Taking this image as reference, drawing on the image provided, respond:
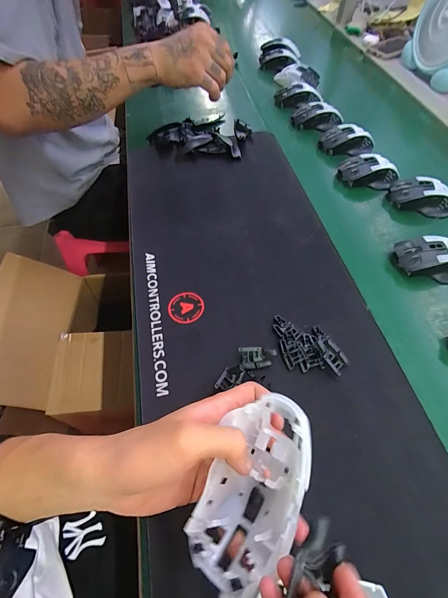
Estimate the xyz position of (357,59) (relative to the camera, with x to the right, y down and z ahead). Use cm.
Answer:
(43.5, -78.1, 98.2)

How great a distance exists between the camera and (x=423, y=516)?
28.1cm

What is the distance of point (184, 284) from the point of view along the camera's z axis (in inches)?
16.86

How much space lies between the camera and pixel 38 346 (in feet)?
2.18

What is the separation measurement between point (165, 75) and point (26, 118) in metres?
0.22

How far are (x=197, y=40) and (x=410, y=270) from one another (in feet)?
1.52

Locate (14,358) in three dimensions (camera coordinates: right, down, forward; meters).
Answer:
(-0.434, 0.123, 0.625)

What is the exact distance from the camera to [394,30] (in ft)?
3.44

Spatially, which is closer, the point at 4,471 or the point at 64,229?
the point at 4,471

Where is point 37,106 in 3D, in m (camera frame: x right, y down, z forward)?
(-0.275, -0.283, 0.443)

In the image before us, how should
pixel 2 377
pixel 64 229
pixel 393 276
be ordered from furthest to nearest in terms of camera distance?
1. pixel 64 229
2. pixel 2 377
3. pixel 393 276

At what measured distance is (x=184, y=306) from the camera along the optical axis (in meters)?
0.41

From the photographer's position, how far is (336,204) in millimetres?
534

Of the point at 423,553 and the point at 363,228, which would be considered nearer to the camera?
the point at 423,553

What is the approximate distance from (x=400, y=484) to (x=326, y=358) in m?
0.13

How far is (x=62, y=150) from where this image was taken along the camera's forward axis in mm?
622

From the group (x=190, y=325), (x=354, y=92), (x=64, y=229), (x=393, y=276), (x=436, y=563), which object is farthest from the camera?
(x=354, y=92)

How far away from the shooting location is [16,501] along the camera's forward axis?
21.9 cm

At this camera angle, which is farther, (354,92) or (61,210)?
(354,92)

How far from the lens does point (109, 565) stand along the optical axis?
0.36 m

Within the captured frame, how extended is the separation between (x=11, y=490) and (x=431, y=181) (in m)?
0.68

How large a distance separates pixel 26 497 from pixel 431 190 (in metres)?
0.66

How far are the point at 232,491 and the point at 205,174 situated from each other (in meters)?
0.52
